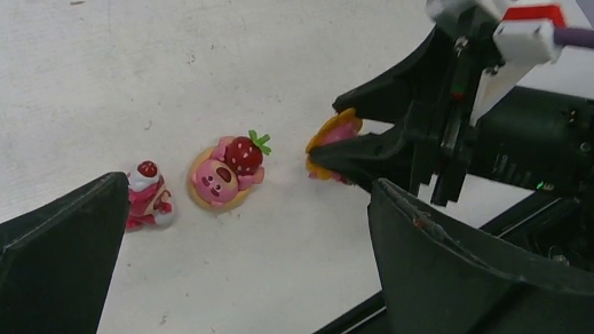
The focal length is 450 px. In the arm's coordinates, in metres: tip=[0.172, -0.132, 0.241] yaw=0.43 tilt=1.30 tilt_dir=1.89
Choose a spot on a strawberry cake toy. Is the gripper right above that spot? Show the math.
Strawberry cake toy: pixel (224, 172)
Spot straight below the gripper: (150, 261)
Gap right in the image ≈ 0.046 m
Gap up in the image ≈ 0.066 m
Image right, in the arm's axes = (cos(yaw), sin(yaw)) = (cos(0.43), sin(0.43)) = (0.909, 0.417)
Image up, in the arm's axes = (-sin(yaw), cos(yaw)) = (-0.417, 0.909)
Move = gap right × image right + gap up × image up = 0.046 × (0.909, 0.417) + 0.066 × (-0.417, 0.909) = (0.014, 0.079) m
New position = tip + move = (0.172, -0.132) + (0.014, 0.079) = (0.186, -0.053) m
Distance to move = √(0.014² + 0.079²) = 0.080 m
Lined up (within 0.02 m)? 0.080 ≥ 0.02, so no
